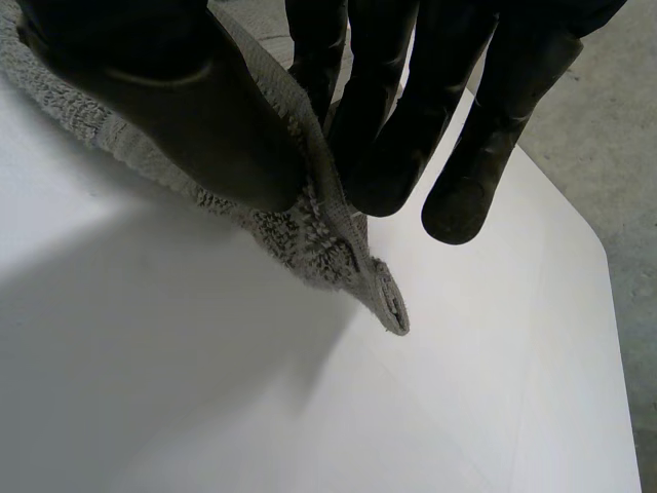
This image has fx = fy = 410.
Operator: In the actual world, the spot at pixel [623, 158] is how far from the spot at pixel [425, 401]?
(A) 93 cm (B) 34 cm (C) 56 cm
Robot: (C)
Operator: What distance separates the spot at pixel [505, 202] from the camera?
(A) 44 cm (B) 93 cm
Robot: (A)
Operator: At what distance from the camera does the spot at pixel [505, 340] appear?
(A) 27 cm (B) 15 cm (C) 8 cm
Robot: (A)
